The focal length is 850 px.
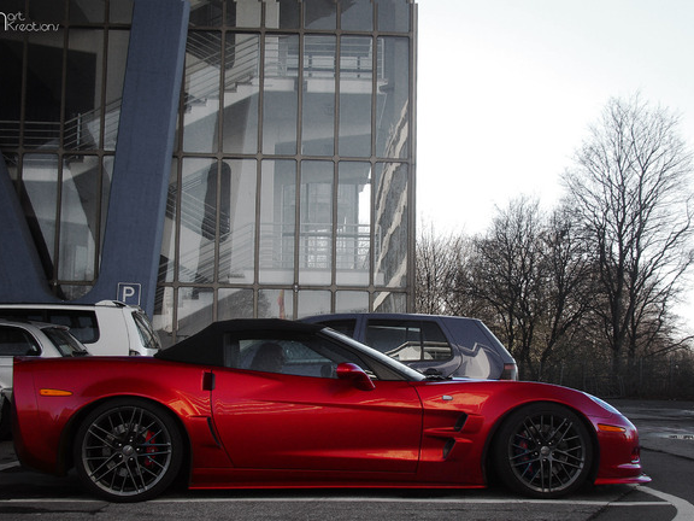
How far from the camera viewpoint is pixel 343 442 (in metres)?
5.50

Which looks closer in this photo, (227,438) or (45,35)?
(227,438)

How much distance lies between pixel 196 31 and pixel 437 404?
57.2ft

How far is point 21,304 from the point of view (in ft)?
36.4

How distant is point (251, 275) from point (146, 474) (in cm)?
1501

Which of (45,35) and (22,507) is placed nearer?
(22,507)

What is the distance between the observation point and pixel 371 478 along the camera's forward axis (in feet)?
18.2

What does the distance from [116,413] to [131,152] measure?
579 inches

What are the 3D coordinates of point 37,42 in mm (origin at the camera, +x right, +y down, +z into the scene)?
(-7519, -5291, 20821)

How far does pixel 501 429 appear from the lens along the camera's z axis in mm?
5614

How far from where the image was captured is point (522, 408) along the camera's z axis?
223 inches

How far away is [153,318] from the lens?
64.8ft

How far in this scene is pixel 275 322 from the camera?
19.4 feet

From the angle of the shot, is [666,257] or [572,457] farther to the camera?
[666,257]

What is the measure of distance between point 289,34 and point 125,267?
7.08 metres

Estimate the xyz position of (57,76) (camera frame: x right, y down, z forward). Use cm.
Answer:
(-704, -447, 2080)

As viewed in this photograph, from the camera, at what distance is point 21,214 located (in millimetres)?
19696

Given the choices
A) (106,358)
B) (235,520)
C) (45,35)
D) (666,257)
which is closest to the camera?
(235,520)

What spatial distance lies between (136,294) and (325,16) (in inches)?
326

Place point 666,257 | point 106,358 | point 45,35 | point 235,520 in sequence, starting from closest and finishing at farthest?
point 235,520
point 106,358
point 45,35
point 666,257

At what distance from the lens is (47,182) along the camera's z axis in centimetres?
2046

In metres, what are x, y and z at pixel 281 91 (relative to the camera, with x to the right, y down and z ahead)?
(-1.63, -4.19, 21.11)

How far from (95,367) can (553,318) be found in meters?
41.3
